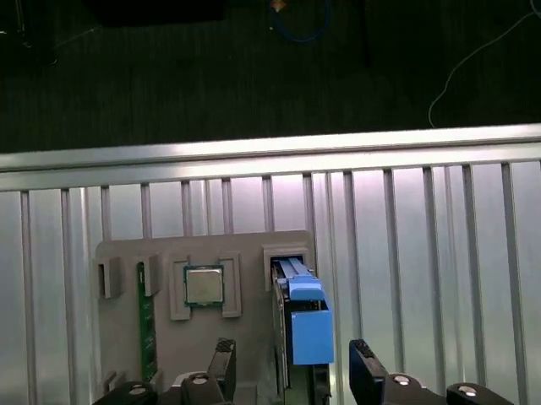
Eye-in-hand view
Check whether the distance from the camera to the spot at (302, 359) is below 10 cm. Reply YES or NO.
NO
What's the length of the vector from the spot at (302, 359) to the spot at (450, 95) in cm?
Roughly 123.2 cm.
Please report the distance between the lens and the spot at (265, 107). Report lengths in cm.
112.3 cm, roughly.
